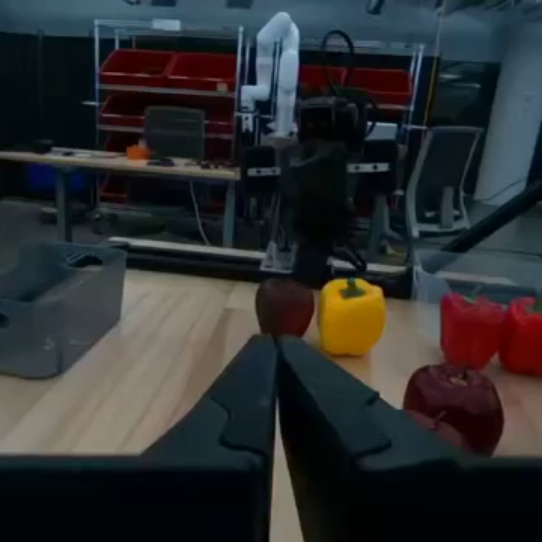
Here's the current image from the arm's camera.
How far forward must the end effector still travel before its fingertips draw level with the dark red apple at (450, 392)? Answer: 7.7 in
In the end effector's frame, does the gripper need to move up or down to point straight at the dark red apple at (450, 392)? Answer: down
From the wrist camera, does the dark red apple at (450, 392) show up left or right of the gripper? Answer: right
